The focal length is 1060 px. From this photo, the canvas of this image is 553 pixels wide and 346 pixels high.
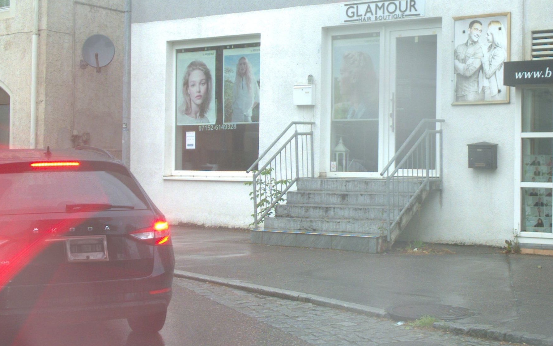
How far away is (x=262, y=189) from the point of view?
1737 centimetres

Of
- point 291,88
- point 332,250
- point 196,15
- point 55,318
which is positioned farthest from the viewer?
point 196,15

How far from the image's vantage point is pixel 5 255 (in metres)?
7.20

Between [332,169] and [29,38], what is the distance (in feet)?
26.1

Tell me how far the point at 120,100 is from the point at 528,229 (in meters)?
11.0

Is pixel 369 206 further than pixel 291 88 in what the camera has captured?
No

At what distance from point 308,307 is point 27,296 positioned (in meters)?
3.49

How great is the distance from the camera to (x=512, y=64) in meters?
14.8

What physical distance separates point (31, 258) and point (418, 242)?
30.8ft

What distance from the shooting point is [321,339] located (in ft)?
27.5

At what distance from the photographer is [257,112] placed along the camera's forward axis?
17.9 meters

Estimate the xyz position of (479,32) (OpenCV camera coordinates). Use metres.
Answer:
(2.88, -1.98, 15.04)

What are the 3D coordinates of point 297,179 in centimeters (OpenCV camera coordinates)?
(34, 10, 1699)

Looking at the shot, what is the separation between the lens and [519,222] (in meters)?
14.7

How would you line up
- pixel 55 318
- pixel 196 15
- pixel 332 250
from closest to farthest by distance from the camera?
pixel 55 318 < pixel 332 250 < pixel 196 15

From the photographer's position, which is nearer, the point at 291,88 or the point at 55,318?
the point at 55,318

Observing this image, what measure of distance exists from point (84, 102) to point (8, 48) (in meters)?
1.96

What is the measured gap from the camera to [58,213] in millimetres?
7241

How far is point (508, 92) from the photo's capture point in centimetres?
1470

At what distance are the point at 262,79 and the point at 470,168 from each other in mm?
4291

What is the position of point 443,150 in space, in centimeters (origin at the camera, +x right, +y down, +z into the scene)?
(244, -32, 1549)

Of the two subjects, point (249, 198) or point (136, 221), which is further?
point (249, 198)

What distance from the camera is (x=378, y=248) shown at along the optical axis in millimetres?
14064
